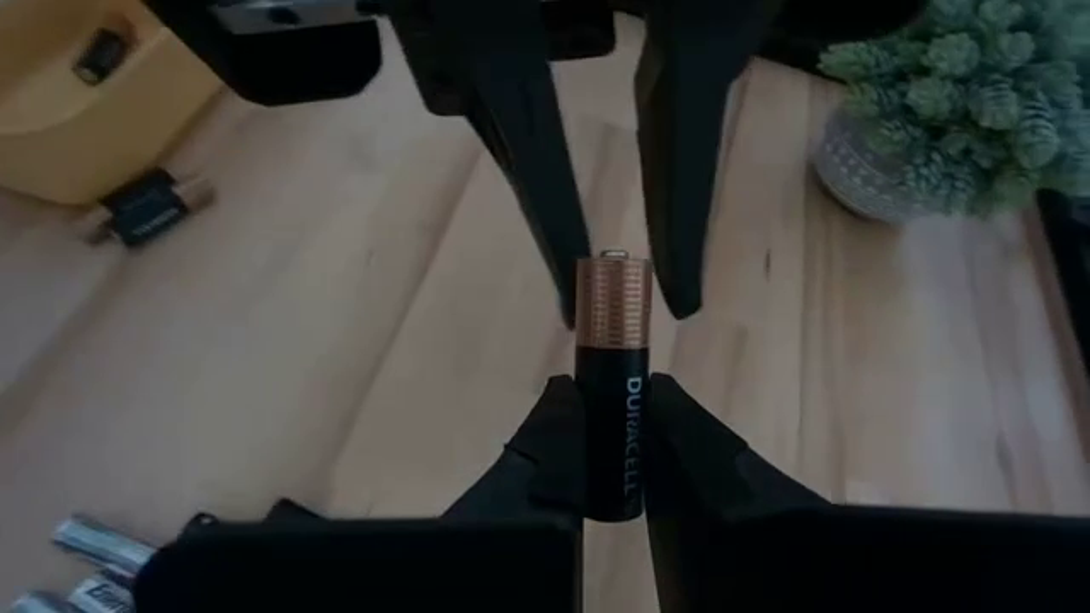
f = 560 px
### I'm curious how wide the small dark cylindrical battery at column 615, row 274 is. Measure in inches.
0.5 in

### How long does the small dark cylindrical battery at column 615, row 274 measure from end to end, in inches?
1.9 in

